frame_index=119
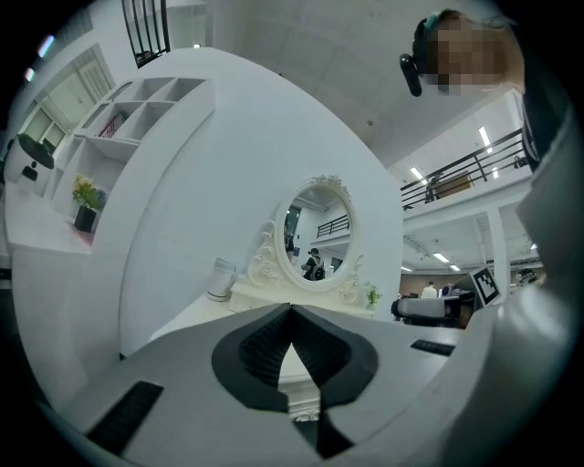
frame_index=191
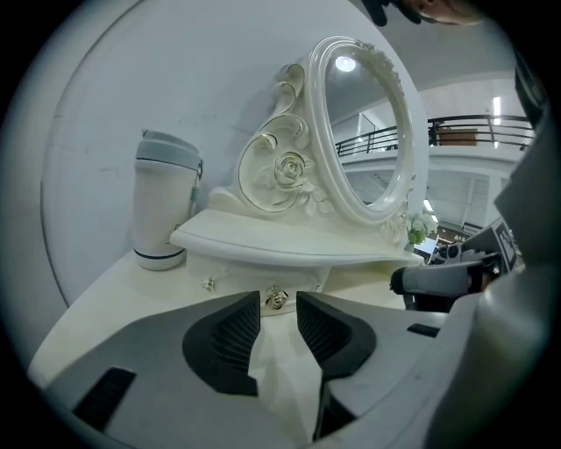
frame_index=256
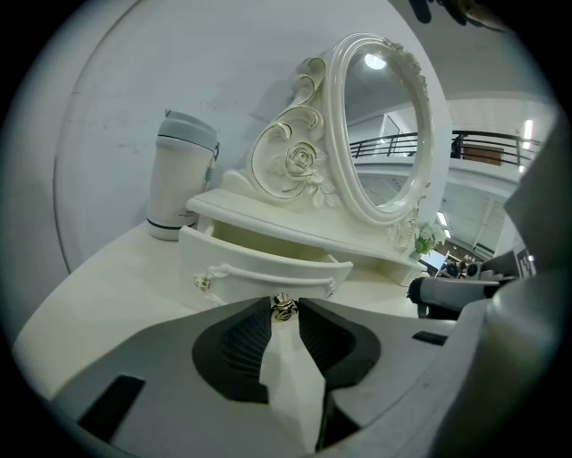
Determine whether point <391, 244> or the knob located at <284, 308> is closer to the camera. The knob located at <284, 308> is closest.
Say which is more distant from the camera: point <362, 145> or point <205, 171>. Probably point <362, 145>.
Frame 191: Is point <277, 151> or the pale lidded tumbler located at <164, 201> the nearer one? It's the pale lidded tumbler located at <164, 201>.
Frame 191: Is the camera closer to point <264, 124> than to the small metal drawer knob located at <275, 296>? no
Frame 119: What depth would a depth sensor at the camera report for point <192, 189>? It's roughly 638 millimeters from the lens.
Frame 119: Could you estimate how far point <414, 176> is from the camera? Around 4290 millimeters.
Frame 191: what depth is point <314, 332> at Point <314, 332> sits about 74 millimeters away.
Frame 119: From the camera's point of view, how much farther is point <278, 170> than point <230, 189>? Close to 113 millimeters.
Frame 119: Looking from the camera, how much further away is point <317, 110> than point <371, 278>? That's about 229 millimeters.
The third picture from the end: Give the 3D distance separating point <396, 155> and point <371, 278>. 5085 millimeters
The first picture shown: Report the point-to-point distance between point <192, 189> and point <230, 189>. The distance is about 216 millimeters.
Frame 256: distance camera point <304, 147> Its depth is about 219 millimeters.
